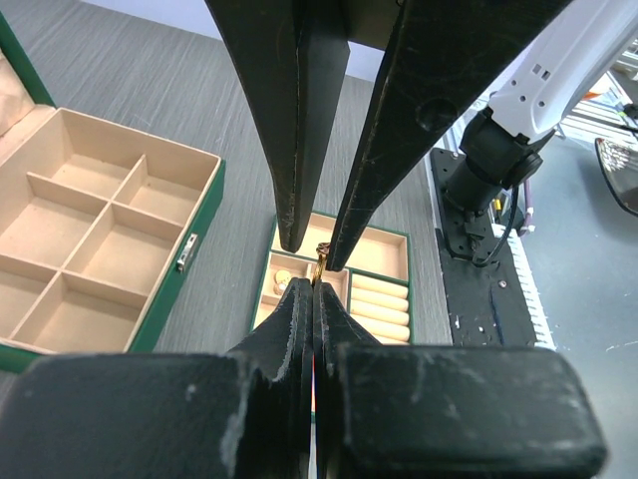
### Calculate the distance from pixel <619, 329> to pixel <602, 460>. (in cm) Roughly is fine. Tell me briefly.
Roughly 58 centimetres.

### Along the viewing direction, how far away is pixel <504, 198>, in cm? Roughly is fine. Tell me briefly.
Estimated at 55 centimetres.

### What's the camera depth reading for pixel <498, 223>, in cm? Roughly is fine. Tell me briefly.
Roughly 53 centimetres.

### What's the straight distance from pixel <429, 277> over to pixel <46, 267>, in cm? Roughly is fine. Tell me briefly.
37 centimetres

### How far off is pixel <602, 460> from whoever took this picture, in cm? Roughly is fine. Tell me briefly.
I'd estimate 3 centimetres.

